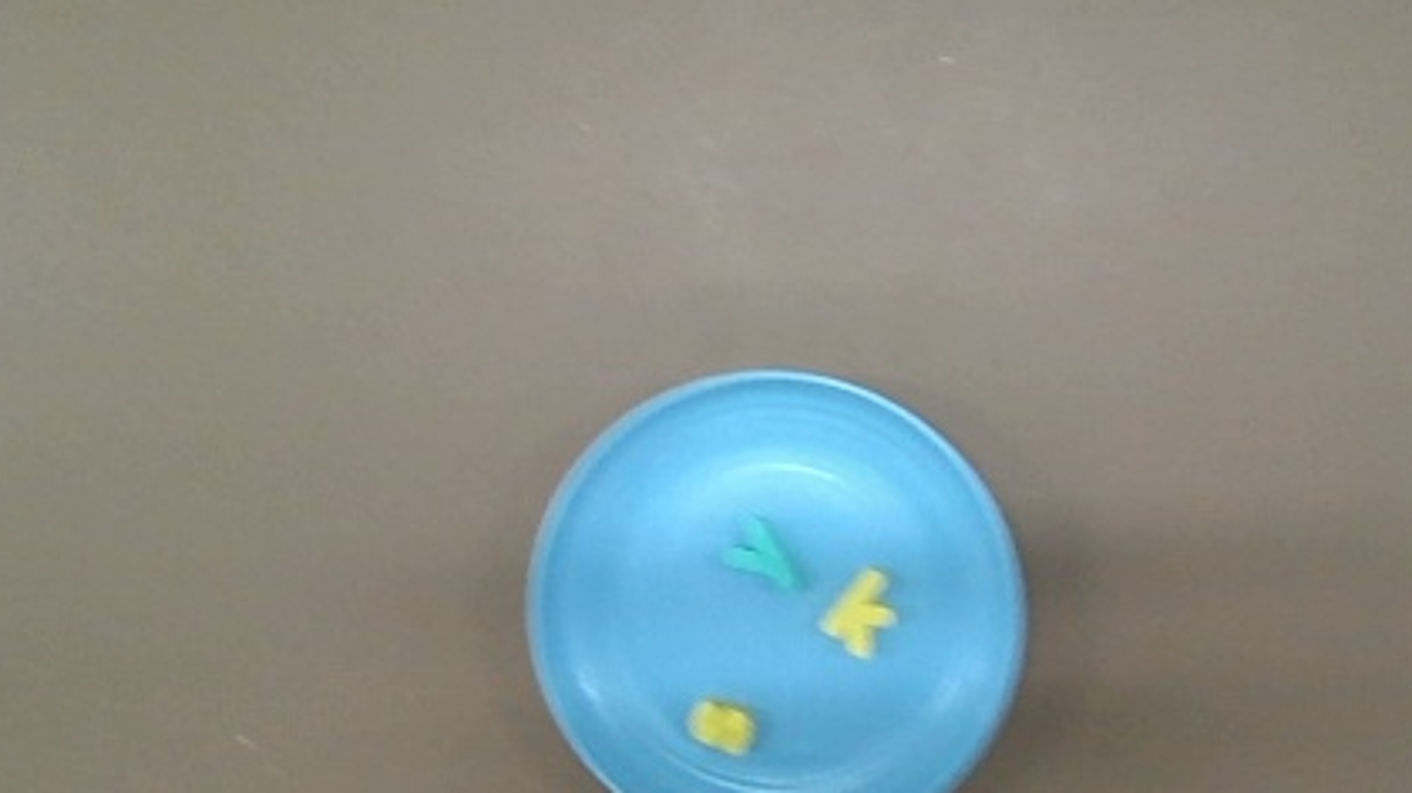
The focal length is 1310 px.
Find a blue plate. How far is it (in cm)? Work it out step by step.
Position in the image: (741, 498)
Edge pixels: (529, 614), (1023, 614)
Apparent size = 1023 − 529 = 494 px
Actual size ≈ 19.9 cm
Distance from the camera = focal length × actual size / apparent size = 1310 × 19.9 / 494 = 52.8 cm
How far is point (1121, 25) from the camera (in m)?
0.52
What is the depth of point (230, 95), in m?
0.54
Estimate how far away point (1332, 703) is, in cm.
53.9
